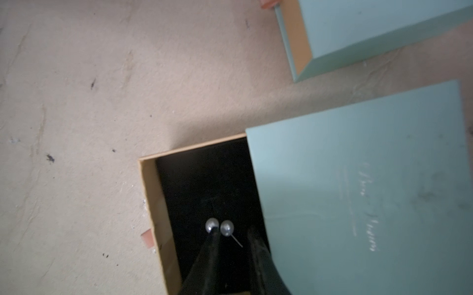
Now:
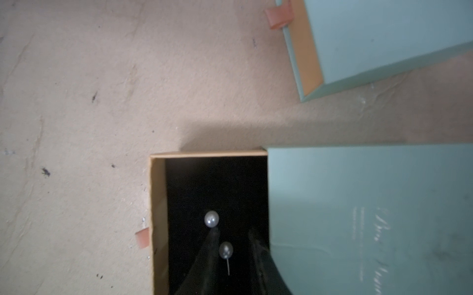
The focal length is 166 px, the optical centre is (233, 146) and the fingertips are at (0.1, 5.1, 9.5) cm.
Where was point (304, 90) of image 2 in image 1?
[296, 69]
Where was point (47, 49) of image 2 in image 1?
[45, 38]
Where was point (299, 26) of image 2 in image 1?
[289, 4]
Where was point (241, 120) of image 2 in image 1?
[235, 102]
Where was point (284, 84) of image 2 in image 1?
[277, 65]
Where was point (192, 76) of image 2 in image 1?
[187, 60]
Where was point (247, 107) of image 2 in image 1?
[241, 89]
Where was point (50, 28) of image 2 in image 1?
[47, 17]
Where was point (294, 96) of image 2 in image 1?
[287, 76]
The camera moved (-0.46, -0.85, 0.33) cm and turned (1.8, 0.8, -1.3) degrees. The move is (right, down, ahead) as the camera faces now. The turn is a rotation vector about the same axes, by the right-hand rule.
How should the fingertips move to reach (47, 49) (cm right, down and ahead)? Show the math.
Match in image 1: (45, 38)
Lens distortion: small, but non-square pixels can throw off triangulation
Depth ≈ 12.3 cm
Right of the camera ≈ -13.8 cm
Down from the camera ≈ -6.7 cm
Offset = (right, down, depth) - fingertips = (-13.8, -6.7, 12.3) - (0.1, 5.1, 9.5) = (-13.9, -11.8, 2.8) cm
Is that point where the fingertips would close? no
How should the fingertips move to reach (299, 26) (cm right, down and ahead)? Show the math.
Match in image 1: (289, 4)
Lens distortion: small
With the camera's turn undone = (289, 4) rotated by (-1.8, -0.8, 1.3) degrees = (288, 15)
Disparity in x = 288 - 299 = -11 px
Pixels from centre = 288 - 233 = 55 px
Depth = (focal length · move right - pixels from centre · move ahead) / disparity = (166 · (-0.46) - 55 · 0.33) / (-11) = (-76.36 - 18.15) / (-11) = -94.51 / (-11) = 8.6 cm
Right of the camera ≈ 3.5 cm
Down from the camera ≈ -5.8 cm
Offset = (right, down, depth) - fingertips = (3.5, -5.8, 8.6) - (0.1, 5.1, 9.5) = (3.4, -10.9, -0.9) cm
Is that point where the fingertips would close? no
